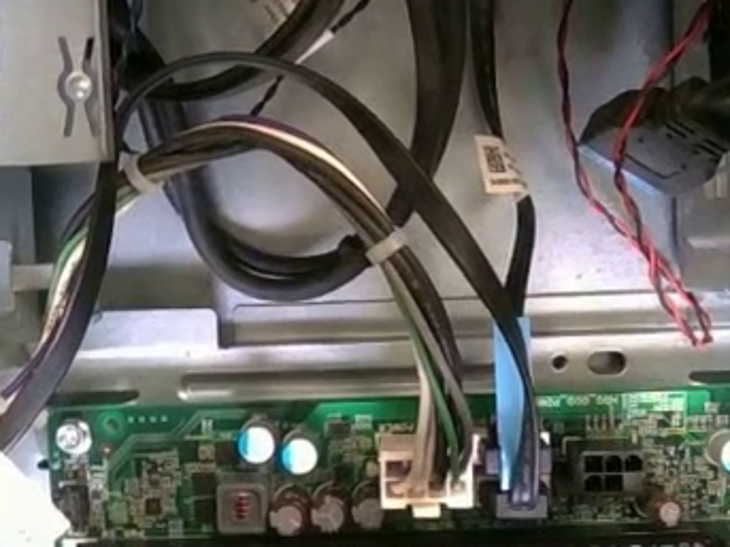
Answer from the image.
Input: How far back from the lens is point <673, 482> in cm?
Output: Roughly 19.1 centimeters from the viewpoint.
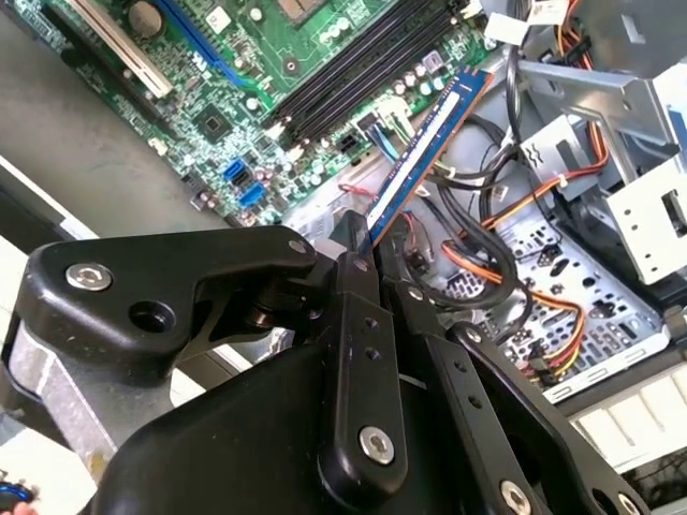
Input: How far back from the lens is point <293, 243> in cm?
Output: Roughly 11.3 centimeters from the viewpoint.
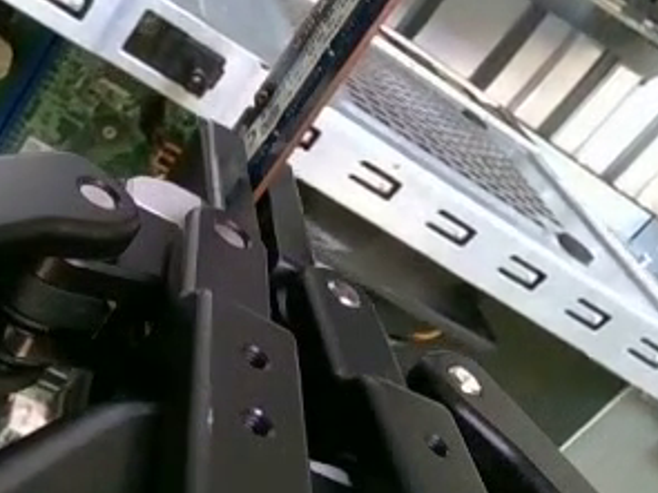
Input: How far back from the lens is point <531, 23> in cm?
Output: Roughly 35.9 centimeters from the viewpoint.
